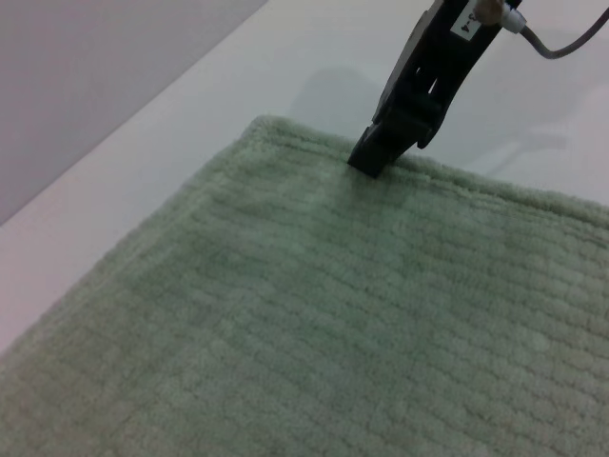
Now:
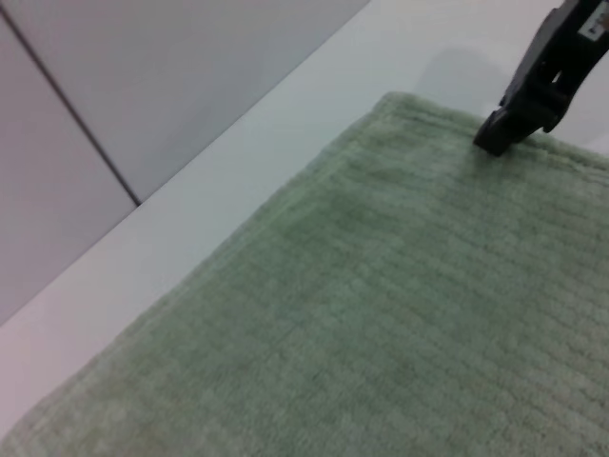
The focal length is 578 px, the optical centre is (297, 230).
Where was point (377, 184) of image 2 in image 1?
[244, 221]
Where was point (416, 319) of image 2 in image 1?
[287, 386]
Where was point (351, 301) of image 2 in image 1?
[209, 369]
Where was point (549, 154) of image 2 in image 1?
[432, 179]
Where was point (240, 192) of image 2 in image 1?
[83, 239]
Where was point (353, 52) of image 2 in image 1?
[221, 75]
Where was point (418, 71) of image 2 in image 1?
[291, 94]
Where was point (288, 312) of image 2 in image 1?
[130, 390]
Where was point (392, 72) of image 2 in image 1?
[263, 96]
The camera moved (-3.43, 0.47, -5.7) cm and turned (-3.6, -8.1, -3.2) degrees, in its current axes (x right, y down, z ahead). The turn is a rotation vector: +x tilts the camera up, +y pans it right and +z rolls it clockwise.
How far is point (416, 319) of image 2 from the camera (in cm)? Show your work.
Same point in image 1: (287, 386)
Lens distortion: small
With the camera's turn undone = (287, 386) rotated by (3.6, 8.1, 3.2) degrees = (361, 350)
Disparity in x = 361 - 416 = -55 px
Pixels from centre = 361 - 297 = 64 px
Depth = (focal length * move right - pixels from centre * move ahead) / disparity = (578 * (-3.43) - 64 * (-5.7)) / (-55) = (-1982.54 - (-364.8)) / (-55) = -1617.74 / (-55) = 29.4 cm
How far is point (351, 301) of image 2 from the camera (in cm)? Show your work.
Same point in image 1: (209, 369)
Lens distortion: small
With the camera's turn undone = (209, 369) rotated by (3.6, 8.1, 3.2) degrees = (286, 327)
Disparity in x = 286 - 351 = -65 px
Pixels from centre = 286 - 297 = -11 px
Depth = (focal length * move right - pixels from centre * move ahead) / disparity = (578 * (-3.43) - (-11) * (-5.7)) / (-65) = (-1982.54 - 62.7) / (-65) = -2045.24 / (-65) = 31.5 cm
